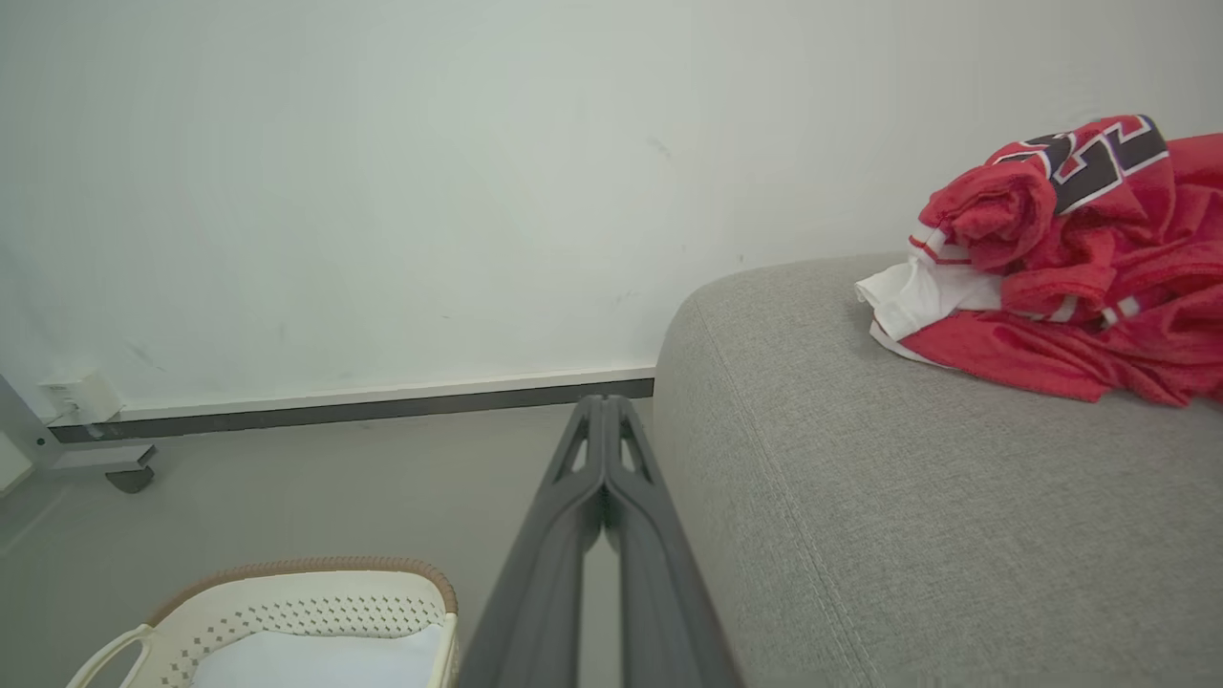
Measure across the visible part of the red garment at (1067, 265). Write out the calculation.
Physical size ~ 14.2 cm
Opposite edges: (1061, 395), (1075, 129)
Size in pixels = sqrt((1075 - 1061)**2 + (395 - 129)**2) = 266 px
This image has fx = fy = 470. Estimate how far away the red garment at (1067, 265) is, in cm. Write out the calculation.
Distance from the camera = focal length * physical size / size in pixels = 470 * 14.2 / 266 = 25.1 cm
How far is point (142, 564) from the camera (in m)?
0.641
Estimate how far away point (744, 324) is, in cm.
39.7
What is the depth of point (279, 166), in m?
0.630
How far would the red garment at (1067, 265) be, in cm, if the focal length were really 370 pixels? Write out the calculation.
Distance from the camera = focal length * physical size / size in pixels = 370 * 14.2 / 266 = 19.8 cm
